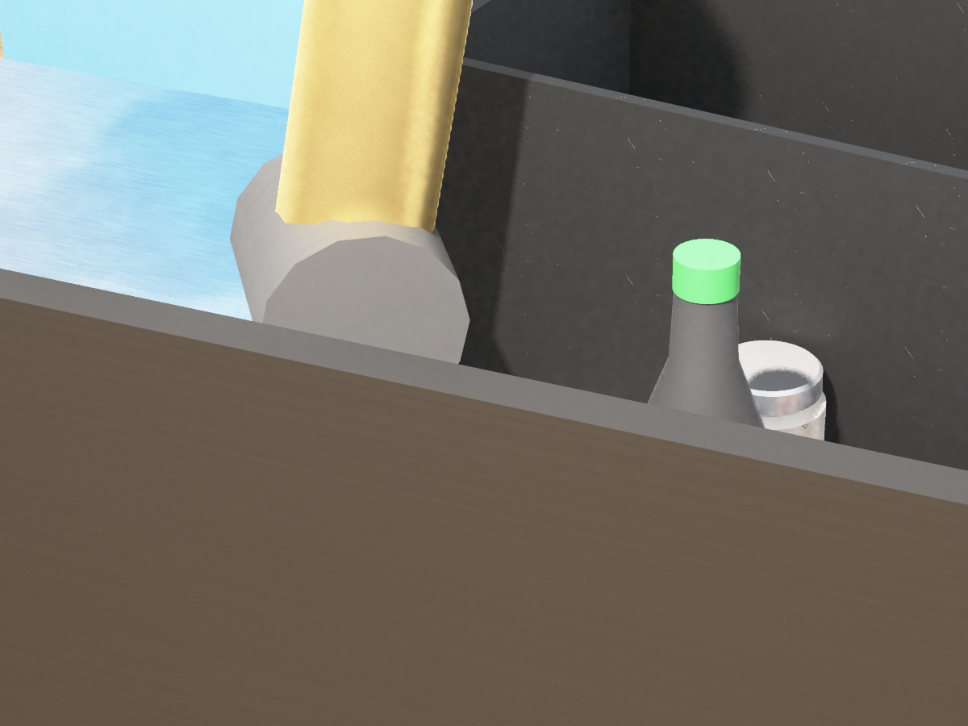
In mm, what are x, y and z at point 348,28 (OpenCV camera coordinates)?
(-63, -157, 1211)

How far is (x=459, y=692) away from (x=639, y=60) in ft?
2.37

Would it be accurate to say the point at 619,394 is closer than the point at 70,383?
No

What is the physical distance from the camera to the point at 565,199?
1.37 meters

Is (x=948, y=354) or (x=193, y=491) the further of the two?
(x=948, y=354)

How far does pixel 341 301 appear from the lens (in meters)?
1.25

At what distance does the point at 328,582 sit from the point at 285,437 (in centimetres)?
6.2

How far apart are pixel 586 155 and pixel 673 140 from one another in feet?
0.18

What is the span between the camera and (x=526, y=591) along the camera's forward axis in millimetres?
930

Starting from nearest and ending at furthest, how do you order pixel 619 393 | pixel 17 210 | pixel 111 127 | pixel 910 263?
1. pixel 910 263
2. pixel 619 393
3. pixel 17 210
4. pixel 111 127

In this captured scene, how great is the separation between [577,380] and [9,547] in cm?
46.1

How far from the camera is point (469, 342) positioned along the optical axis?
1446 millimetres

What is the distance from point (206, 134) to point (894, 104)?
521 mm

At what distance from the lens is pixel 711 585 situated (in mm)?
894

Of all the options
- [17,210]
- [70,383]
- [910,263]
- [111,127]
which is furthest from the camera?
[111,127]

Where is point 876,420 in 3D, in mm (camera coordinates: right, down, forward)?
(202, 30, 1325)

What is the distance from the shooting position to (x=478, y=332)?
143.9 cm

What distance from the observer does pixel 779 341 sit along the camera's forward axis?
132.8 centimetres

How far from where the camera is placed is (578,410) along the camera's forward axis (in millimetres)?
891

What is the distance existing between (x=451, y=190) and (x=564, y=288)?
0.08 metres

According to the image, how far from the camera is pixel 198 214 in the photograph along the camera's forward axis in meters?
1.70

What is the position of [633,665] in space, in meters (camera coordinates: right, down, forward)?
(0.054, 0.109, 0.926)

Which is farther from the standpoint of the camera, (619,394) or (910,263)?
(619,394)
